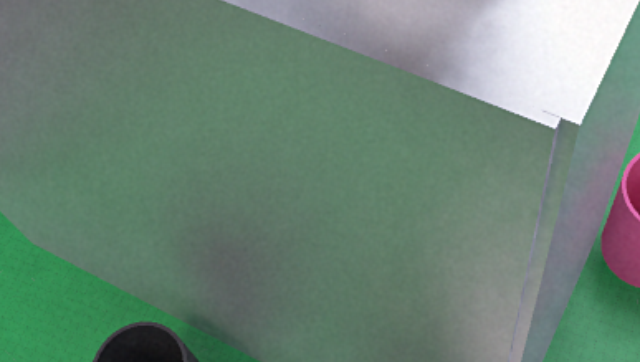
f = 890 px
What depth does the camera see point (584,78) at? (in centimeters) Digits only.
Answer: 23.3
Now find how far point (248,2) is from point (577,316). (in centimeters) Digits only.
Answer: 55.0
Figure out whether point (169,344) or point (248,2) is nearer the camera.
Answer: point (248,2)
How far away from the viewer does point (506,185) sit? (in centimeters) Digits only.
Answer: 26.8
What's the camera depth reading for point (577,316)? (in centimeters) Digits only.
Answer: 73.0
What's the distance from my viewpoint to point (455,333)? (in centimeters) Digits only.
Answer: 41.6
